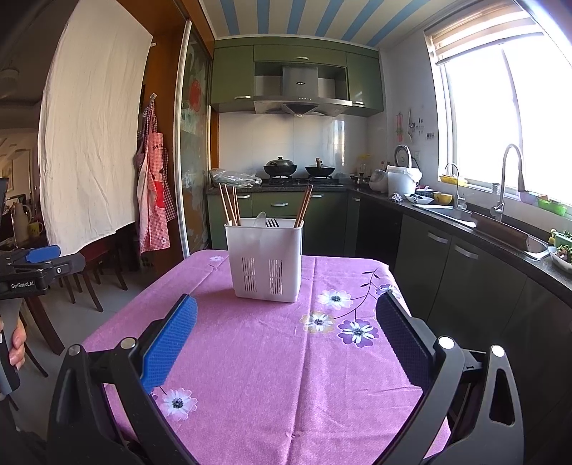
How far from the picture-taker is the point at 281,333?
34.4 centimetres

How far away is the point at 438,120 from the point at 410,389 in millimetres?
1816

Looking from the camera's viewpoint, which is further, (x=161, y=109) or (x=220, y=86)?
(x=220, y=86)

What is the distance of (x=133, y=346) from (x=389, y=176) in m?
1.608

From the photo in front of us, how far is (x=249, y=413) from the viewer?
198 millimetres

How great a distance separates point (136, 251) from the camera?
1.978 metres

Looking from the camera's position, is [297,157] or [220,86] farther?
[297,157]

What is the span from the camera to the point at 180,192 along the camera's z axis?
4.171ft

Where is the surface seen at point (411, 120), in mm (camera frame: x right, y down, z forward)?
(1150, -1042, 1540)

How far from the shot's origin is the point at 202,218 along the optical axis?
1810 millimetres

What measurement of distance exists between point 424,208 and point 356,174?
1.463 metres

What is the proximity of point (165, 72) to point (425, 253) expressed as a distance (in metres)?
1.927

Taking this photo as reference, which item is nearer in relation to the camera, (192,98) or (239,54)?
(192,98)

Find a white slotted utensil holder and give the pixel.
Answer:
(266, 259)

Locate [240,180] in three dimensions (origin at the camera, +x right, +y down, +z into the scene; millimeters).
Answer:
(-395, -498, 1918)

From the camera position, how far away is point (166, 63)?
1018mm

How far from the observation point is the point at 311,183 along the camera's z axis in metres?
2.009

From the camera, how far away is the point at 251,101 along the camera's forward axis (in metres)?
1.788

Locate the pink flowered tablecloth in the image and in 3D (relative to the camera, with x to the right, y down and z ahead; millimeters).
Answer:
(271, 357), at (-18, 181, 292)

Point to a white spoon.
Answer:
(260, 218)
